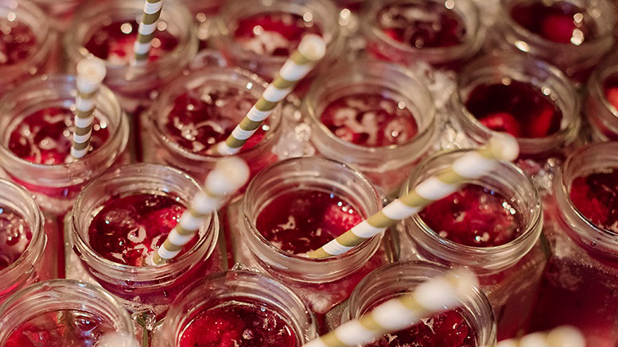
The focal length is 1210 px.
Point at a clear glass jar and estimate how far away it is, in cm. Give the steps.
Location: (489, 263)
Edge pixels: (429, 160), (532, 306)
Size in the image = √((532 − 429)² + (306 − 160)²) = 179 px
True size ≈ 8.0 cm
Depth = focal length × true size / size in the image = 1210 × 8.0 / 179 = 54.1 cm
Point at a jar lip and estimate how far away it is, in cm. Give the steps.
Location: (210, 76)
Edge pixels: (148, 114), (281, 106)
Size in the image = √((281 − 148)² + (114 − 106)²) = 133 px
True size ≈ 6.3 cm
Depth = focal length × true size / size in the image = 1210 × 6.3 / 133 = 57.3 cm
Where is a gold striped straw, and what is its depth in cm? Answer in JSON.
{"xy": [369, 325], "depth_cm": 42.5}
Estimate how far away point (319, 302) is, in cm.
52.5
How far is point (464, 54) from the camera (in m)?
0.606
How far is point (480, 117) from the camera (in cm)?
59.2
